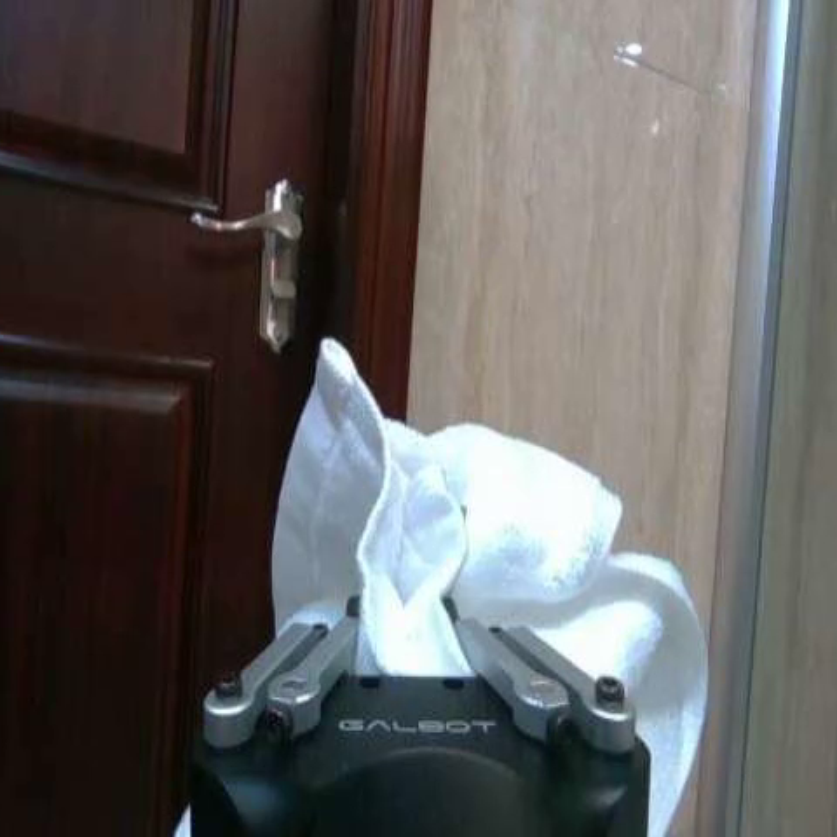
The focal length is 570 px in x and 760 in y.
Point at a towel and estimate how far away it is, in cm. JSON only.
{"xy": [403, 518], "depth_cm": 19.5}
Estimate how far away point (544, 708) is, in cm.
12.3
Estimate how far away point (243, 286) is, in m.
0.65
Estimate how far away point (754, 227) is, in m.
0.78
